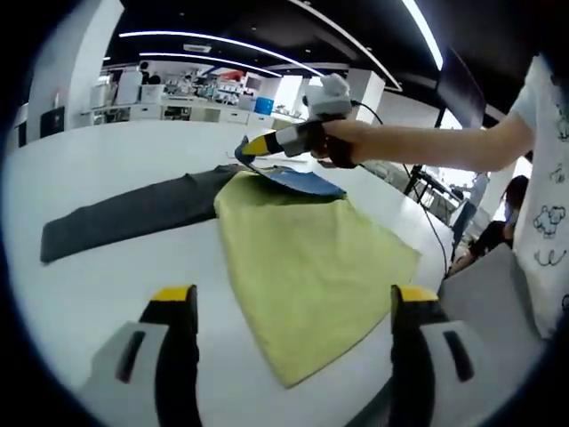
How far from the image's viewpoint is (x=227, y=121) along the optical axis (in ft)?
6.98

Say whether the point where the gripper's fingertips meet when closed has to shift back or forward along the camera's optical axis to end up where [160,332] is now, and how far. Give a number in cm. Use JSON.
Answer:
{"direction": "back", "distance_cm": 7.3}

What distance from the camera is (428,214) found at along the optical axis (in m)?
0.65

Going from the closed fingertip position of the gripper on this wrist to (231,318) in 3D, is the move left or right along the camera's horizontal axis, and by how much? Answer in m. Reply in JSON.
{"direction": "left", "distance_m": 0.053}

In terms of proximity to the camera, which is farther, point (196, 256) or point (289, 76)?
point (289, 76)

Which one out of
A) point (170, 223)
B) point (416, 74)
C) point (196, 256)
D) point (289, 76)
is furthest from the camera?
point (289, 76)

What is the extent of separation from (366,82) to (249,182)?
4.73 meters

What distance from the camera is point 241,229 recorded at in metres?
0.25

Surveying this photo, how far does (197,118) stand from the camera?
393.8 cm

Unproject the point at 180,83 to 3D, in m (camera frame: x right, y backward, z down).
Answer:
(-3.540, -4.114, -3.929)

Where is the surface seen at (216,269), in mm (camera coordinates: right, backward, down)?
(-83, -186, 68)

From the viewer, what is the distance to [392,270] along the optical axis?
0.27m

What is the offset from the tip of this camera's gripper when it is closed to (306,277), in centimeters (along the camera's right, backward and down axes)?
(1.9, -9.0, 3.4)

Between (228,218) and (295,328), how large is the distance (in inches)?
6.76

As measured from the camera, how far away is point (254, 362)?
113 millimetres

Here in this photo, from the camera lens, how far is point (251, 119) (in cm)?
230.1

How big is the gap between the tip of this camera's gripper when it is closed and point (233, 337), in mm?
79

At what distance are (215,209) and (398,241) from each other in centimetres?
37.2

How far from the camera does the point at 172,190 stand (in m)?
0.28

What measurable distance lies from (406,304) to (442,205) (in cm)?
236.2

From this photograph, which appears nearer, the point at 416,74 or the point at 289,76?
the point at 416,74

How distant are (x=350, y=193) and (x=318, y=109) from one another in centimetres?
31.7

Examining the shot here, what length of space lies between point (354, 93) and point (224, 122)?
3447 millimetres

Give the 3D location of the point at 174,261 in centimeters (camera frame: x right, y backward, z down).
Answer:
(-13.1, -17.3, 6.0)

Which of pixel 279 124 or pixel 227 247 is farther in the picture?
pixel 279 124

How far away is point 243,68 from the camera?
5232mm

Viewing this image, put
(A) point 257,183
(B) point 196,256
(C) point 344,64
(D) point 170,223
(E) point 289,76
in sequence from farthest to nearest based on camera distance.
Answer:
(E) point 289,76
(C) point 344,64
(A) point 257,183
(D) point 170,223
(B) point 196,256
